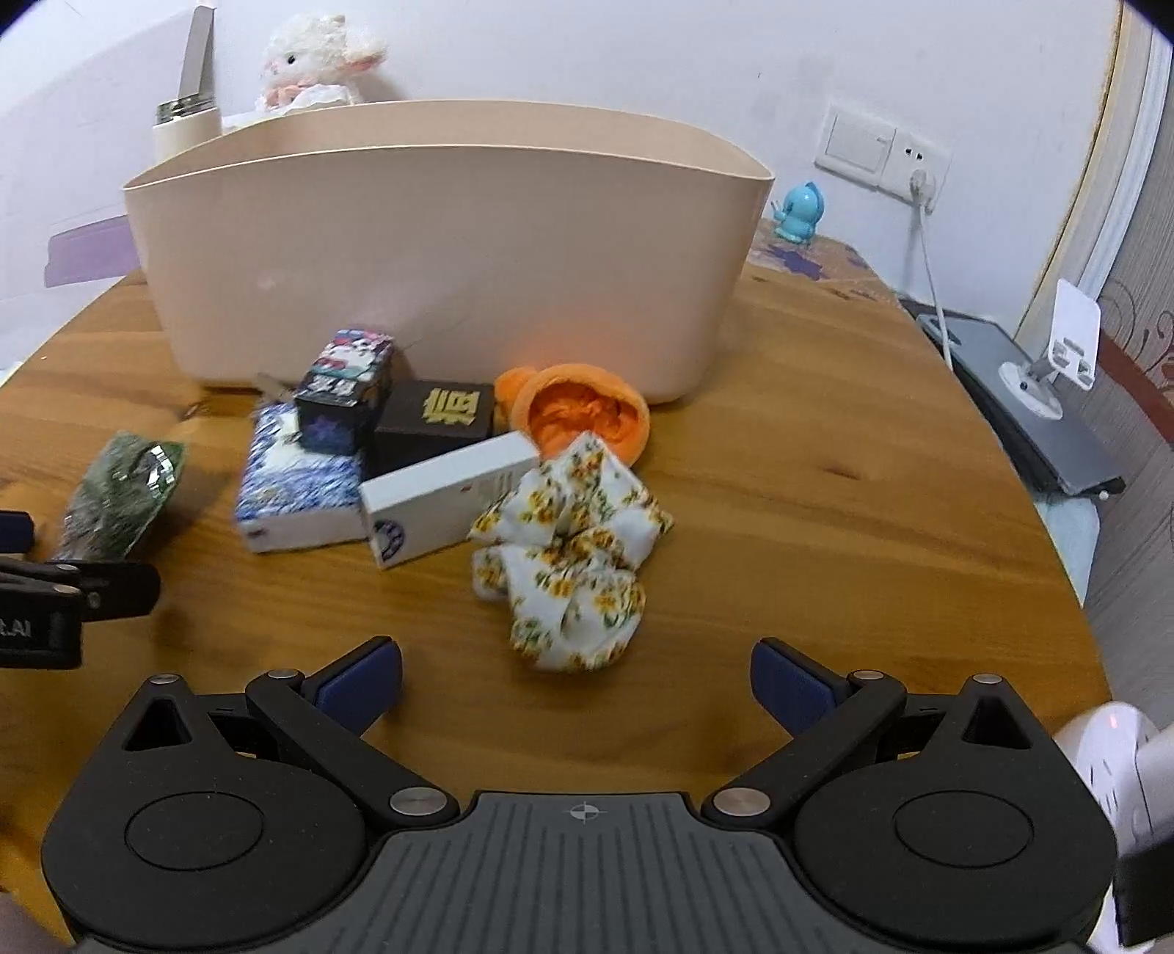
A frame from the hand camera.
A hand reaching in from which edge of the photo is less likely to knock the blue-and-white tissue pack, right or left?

right

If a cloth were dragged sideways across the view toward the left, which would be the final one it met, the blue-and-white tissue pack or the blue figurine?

the blue-and-white tissue pack

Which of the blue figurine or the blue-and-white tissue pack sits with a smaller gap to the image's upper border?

the blue figurine

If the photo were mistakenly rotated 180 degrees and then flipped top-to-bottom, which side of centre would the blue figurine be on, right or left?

left

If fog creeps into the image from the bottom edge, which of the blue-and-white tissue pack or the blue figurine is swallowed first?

the blue-and-white tissue pack

